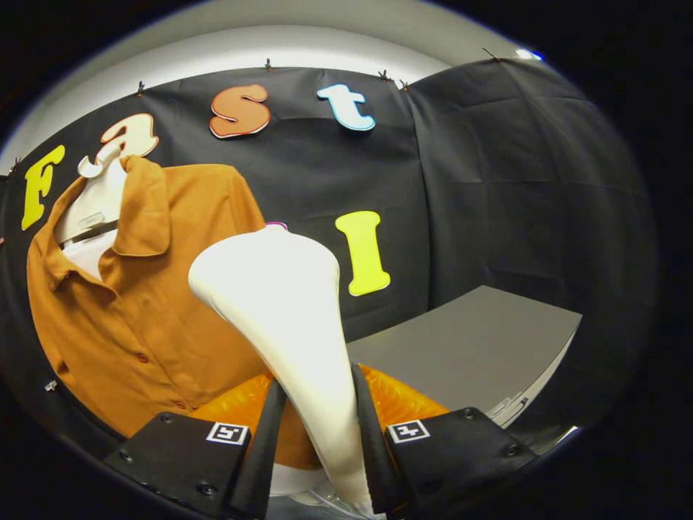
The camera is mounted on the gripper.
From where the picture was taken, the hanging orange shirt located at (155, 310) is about 0.20 metres away.
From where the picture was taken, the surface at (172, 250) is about 0.21 metres away.
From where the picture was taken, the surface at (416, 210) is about 0.93 metres away.
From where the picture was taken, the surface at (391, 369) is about 0.32 metres away.
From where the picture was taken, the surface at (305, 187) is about 0.71 metres away.
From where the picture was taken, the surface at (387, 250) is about 0.88 metres away.
